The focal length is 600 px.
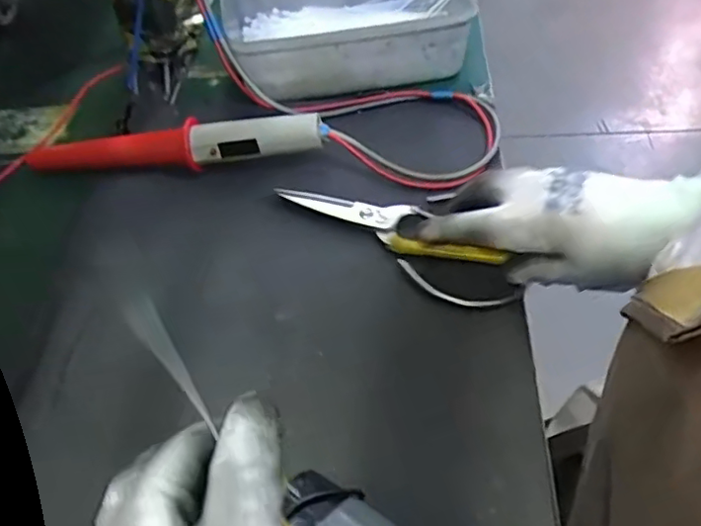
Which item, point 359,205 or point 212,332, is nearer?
point 212,332

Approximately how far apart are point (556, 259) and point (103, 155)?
377 mm

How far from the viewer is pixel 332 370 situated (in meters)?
0.379

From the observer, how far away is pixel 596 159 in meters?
1.544

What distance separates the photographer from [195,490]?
21.3 cm

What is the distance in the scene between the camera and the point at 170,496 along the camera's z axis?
0.205 meters

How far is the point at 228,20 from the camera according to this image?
2.001ft

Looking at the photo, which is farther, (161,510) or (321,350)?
(321,350)

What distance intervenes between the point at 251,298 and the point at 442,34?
0.942 ft

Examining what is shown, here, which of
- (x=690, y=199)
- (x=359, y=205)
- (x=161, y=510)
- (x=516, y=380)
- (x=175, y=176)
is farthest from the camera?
(x=175, y=176)

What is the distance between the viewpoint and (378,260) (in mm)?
422

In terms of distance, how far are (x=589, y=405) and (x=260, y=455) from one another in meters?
0.275

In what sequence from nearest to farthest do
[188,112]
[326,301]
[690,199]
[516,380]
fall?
1. [690,199]
2. [516,380]
3. [326,301]
4. [188,112]

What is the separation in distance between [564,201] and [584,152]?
1314 millimetres

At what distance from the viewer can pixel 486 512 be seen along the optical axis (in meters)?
0.322

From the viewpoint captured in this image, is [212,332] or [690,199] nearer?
[690,199]

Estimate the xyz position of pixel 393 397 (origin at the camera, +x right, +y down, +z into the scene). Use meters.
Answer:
(0.026, 0.082, 0.364)

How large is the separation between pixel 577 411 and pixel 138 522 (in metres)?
0.310

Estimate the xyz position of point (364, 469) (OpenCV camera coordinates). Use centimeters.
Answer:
(0.8, 11.8, 34.1)

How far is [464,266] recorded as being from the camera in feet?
1.356

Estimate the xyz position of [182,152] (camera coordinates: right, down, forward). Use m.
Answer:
(-0.139, -0.091, 0.493)

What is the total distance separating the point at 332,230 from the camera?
44.1 centimetres

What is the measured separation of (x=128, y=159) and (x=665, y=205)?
406 millimetres
